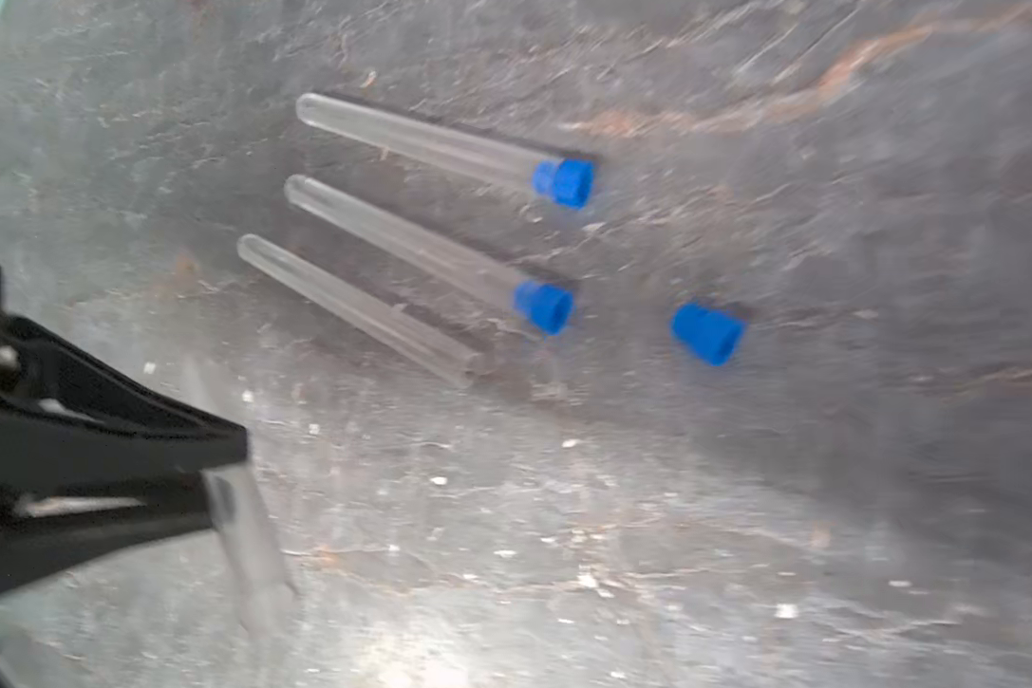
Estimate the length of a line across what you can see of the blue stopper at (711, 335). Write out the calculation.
Physical size ≈ 2.3 cm
Opposite edges: (673, 316), (736, 348)
Size in pixels = √((736 - 673)² + (348 - 316)²) = 71 px
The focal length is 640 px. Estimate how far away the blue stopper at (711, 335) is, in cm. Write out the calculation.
Depth = focal length × physical size / size in pixels = 640 × 2.3 / 71 = 20.7 cm
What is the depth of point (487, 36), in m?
0.282
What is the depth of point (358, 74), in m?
0.314
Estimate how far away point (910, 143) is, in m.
0.203
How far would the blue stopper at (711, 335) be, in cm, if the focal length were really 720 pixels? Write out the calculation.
Depth = focal length × physical size / size in pixels = 720 × 2.3 / 71 = 23.3 cm
